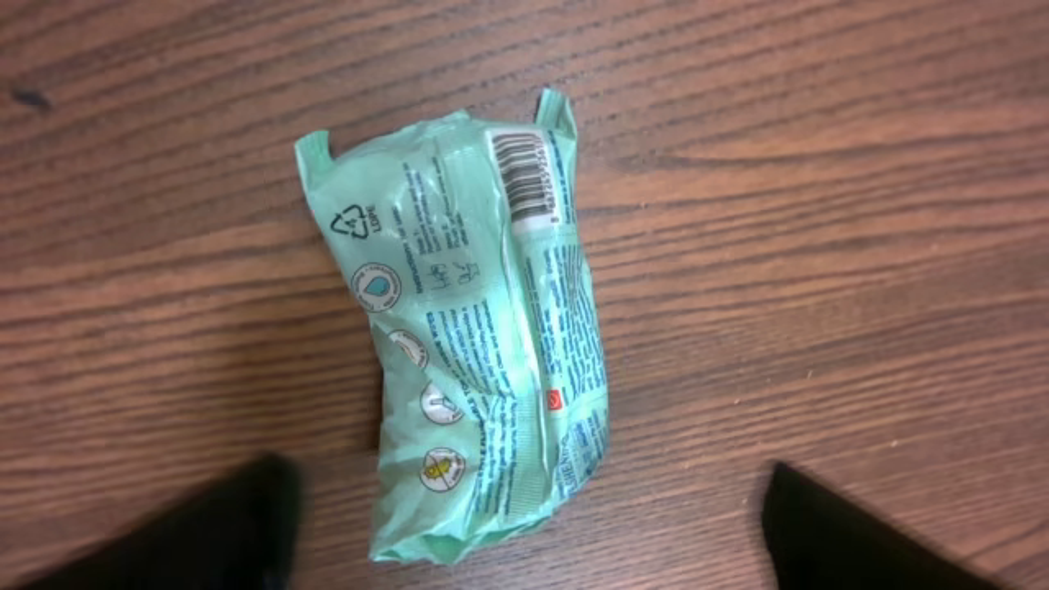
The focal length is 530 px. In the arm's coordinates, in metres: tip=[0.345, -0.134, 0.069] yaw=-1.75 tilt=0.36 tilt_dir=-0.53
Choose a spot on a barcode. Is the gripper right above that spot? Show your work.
Barcode: pixel (518, 148)
Going straight down, the gripper lands at: (501, 406)
Offset right in the picture ≈ 0.005 m
Offset up in the picture ≈ 0.067 m
Picture right, in the arm's axes = (cos(yaw), sin(yaw)) = (cos(-1.75), sin(-1.75)) = (-0.178, -0.984)
Picture up, in the arm's axes = (-sin(yaw), cos(yaw)) = (0.984, -0.178)
Move = offset right * picture right + offset up * picture up = 0.005 * (-0.178, -0.984) + 0.067 * (0.984, -0.178) = (0.065, -0.017) m
New position = tip + move = (0.345, -0.134) + (0.065, -0.017) = (0.410, -0.151) m
Distance to move = sqrt(0.065^2 + (-0.017)^2) = 0.067 m
Lined up (within 0.02 m)? 0.067 >= 0.02, so no
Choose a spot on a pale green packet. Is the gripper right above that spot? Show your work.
Pale green packet: pixel (443, 204)
Going straight down, the gripper lands at: (501, 406)
Offset right in the picture ≈ -0.015 m
Offset up in the picture ≈ 0.052 m
Picture right, in the arm's axes = (cos(yaw), sin(yaw)) = (cos(-1.75), sin(-1.75)) = (-0.178, -0.984)
Picture up, in the arm's axes = (-sin(yaw), cos(yaw)) = (0.984, -0.178)
Move = offset right * picture right + offset up * picture up = -0.015 * (-0.178, -0.984) + 0.052 * (0.984, -0.178) = (0.054, 0.006) m
New position = tip + move = (0.345, -0.134) + (0.054, 0.006) = (0.399, -0.128) m
Distance to move = sqrt(0.054^2 + 0.006^2) = 0.054 m
Lined up (within 0.02 m)? 0.054 >= 0.02, so no
